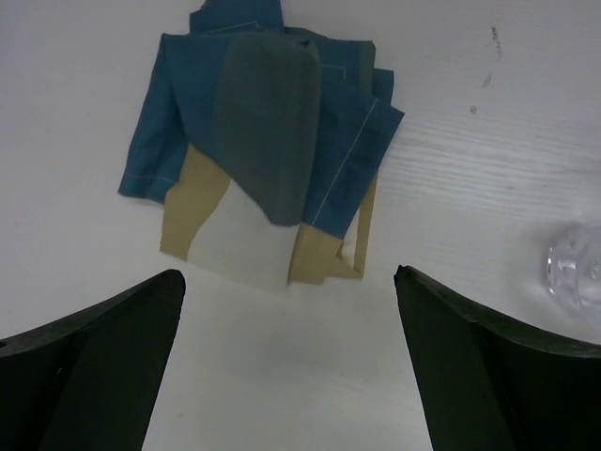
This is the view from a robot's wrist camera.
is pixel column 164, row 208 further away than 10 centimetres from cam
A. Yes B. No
A.
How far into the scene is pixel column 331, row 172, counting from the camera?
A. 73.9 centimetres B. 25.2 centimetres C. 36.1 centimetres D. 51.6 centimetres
B.
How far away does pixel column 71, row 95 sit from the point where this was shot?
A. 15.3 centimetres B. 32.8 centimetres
B.
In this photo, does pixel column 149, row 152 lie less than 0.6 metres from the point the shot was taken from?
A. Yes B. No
A.
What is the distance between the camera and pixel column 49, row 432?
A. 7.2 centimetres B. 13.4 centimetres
A.
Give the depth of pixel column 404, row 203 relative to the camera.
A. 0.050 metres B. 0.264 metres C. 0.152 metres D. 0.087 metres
B.
